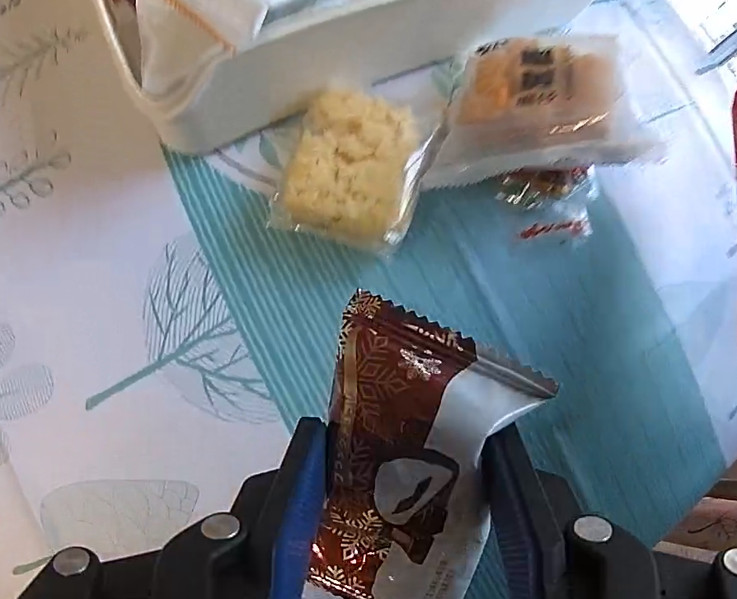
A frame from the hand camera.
the spot at pixel [504, 246] depth from viewpoint: 27 centimetres
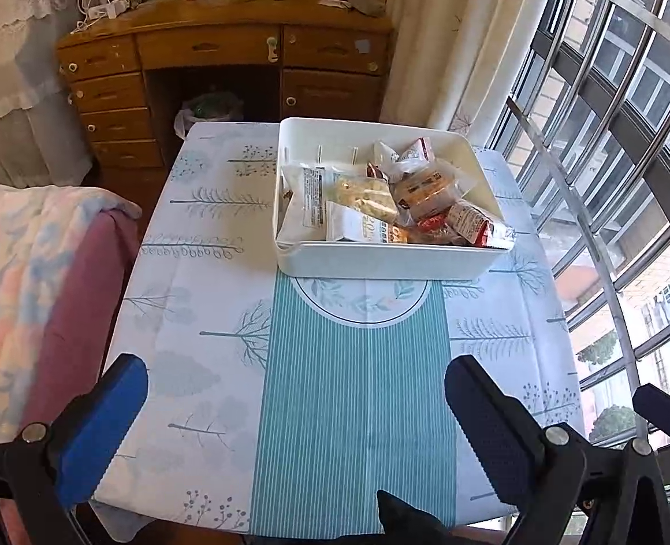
the spot at pixel [226, 222] depth from viewpoint: 50 centimetres
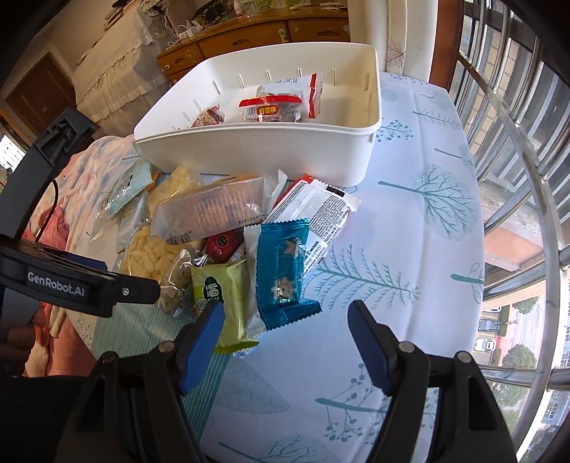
the spot at pixel [127, 99] depth from viewpoint: 97 centimetres
